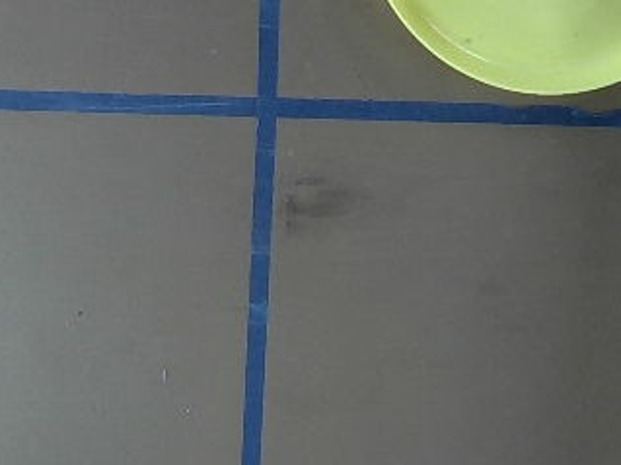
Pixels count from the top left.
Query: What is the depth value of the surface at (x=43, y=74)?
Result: approximately 0.438 m
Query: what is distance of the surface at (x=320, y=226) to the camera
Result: approximately 0.462 m
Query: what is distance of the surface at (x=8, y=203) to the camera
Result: approximately 0.447 m
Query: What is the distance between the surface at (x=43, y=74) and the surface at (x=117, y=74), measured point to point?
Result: approximately 0.037 m
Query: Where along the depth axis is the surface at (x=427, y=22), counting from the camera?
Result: approximately 0.443 m
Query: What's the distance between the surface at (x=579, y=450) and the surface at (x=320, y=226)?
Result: approximately 0.184 m
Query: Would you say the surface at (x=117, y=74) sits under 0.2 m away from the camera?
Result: nope
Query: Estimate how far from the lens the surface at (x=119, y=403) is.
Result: approximately 0.468 m
